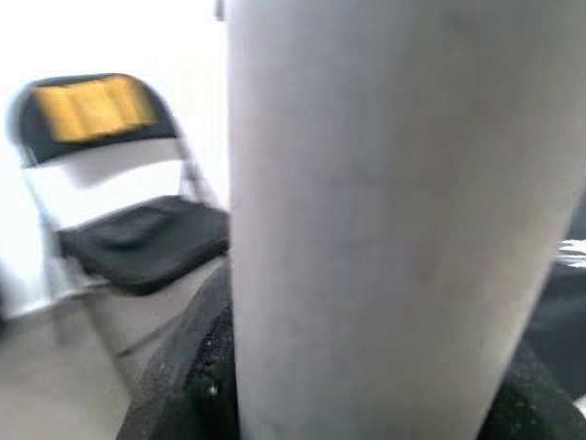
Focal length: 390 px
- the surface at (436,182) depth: 0.049 metres
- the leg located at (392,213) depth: 0.051 metres
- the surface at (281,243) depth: 0.056 metres
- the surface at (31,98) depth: 0.837 metres
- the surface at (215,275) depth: 0.080 metres
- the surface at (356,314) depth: 0.056 metres
